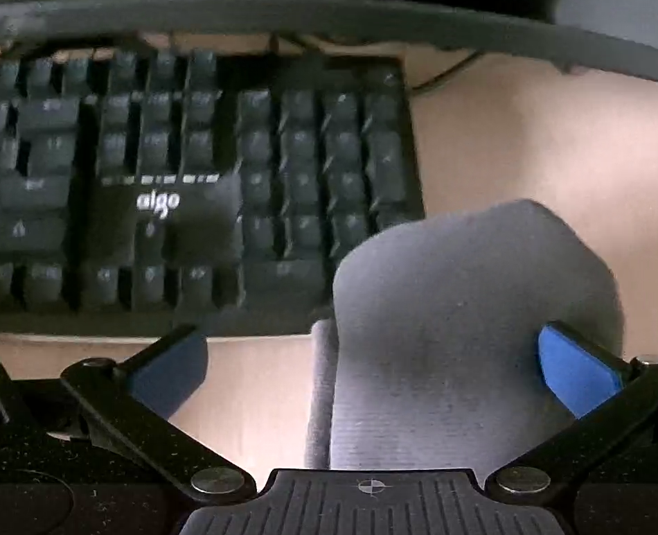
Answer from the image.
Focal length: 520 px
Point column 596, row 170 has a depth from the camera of 289 mm.
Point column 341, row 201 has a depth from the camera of 206 mm.
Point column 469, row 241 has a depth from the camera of 143 mm.
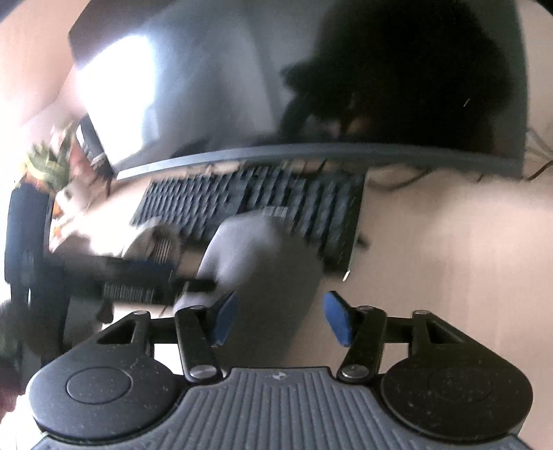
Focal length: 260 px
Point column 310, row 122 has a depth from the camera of 244 mm.
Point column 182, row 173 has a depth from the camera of 467 mm.
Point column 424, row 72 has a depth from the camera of 152 mm.
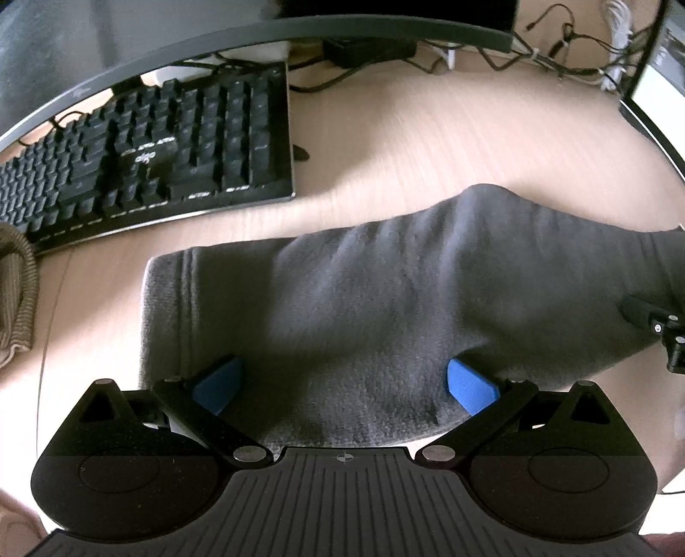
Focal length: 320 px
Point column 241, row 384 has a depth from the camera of 131 mm.
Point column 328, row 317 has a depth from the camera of 148 mm.
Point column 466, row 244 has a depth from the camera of 162 mm.
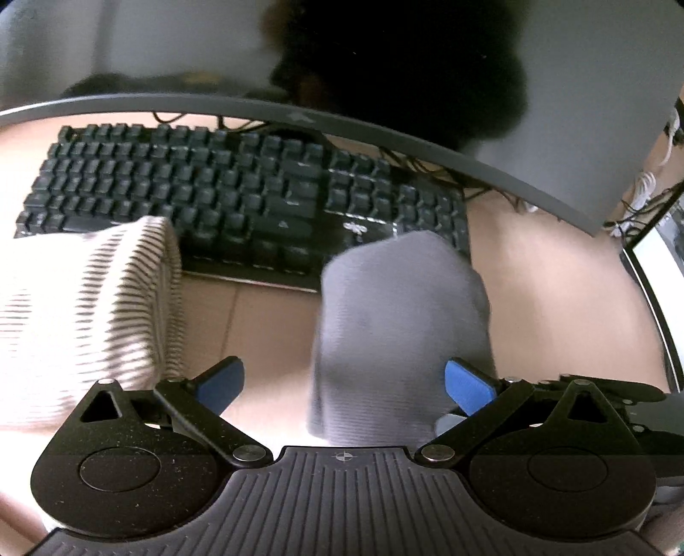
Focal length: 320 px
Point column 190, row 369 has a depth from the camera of 184 mm.
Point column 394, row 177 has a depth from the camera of 280 mm.
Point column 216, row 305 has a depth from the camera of 217 mm.
